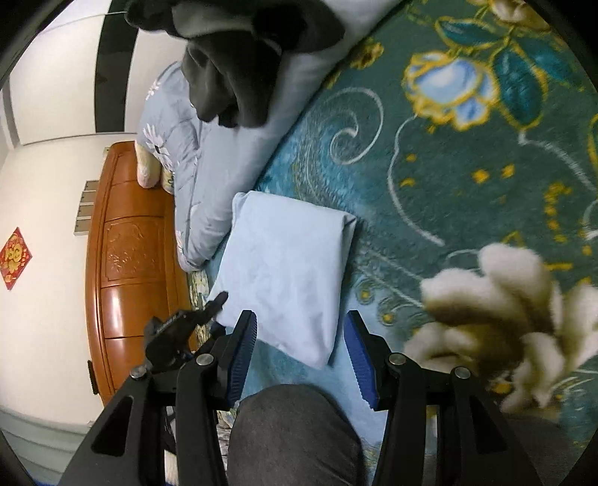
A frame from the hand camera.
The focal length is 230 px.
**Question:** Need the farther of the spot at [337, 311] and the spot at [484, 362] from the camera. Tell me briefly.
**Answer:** The spot at [337, 311], I'd say.

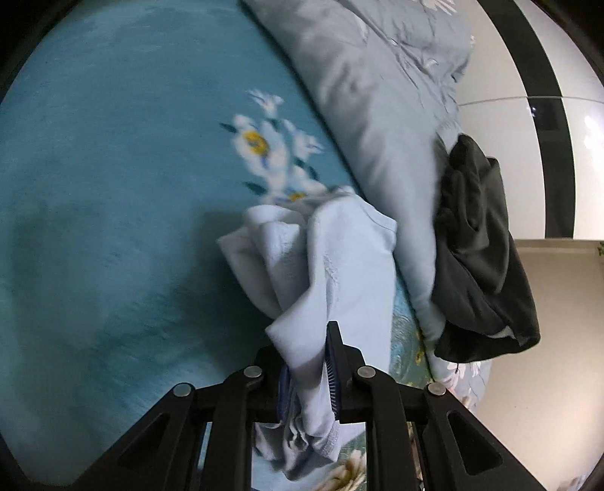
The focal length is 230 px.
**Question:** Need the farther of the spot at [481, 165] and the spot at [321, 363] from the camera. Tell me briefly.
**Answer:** The spot at [481, 165], I'd say.

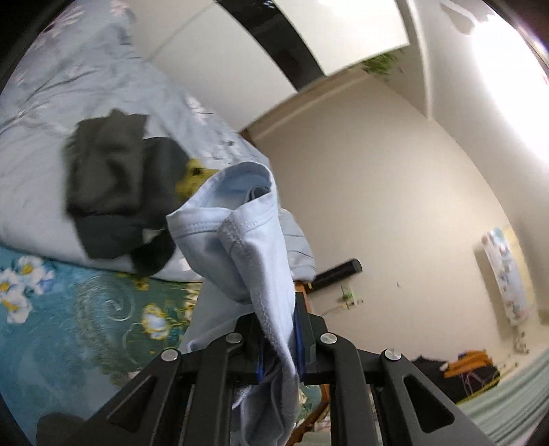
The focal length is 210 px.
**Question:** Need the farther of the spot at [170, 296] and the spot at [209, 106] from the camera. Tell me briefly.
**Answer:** The spot at [209, 106], I'd say.

